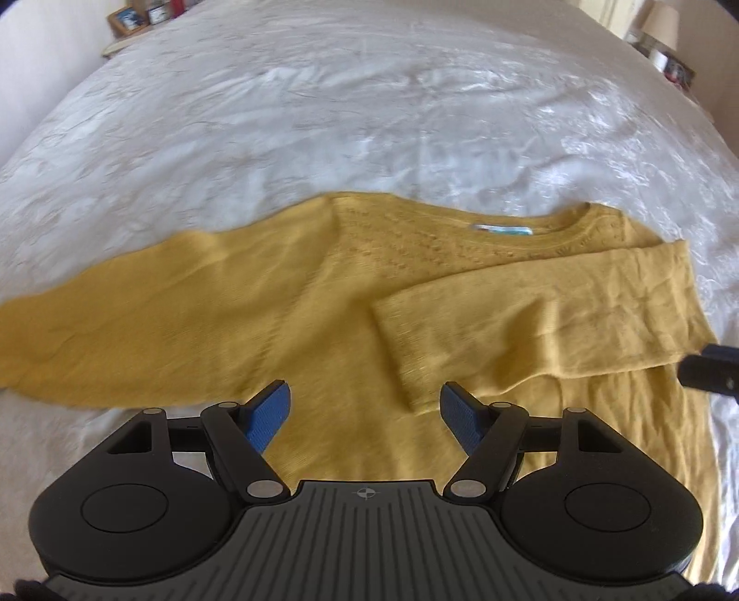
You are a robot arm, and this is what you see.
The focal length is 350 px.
How much more distant from the viewpoint is the white bedspread at pixel <323, 115> than the point at <317, 434>? [centimeters] Leave out the unit. -> 14.8
Identify the one closer to the camera: the point at <75, 264> or the point at <361, 67>. -> point at <75, 264>
Is the camera more than 52 cm away from the mustard-yellow knit sweater at pixel <295, 304>? -> no
Would you say the point at <592, 129> lies more than 20 cm from where the camera is? -> yes
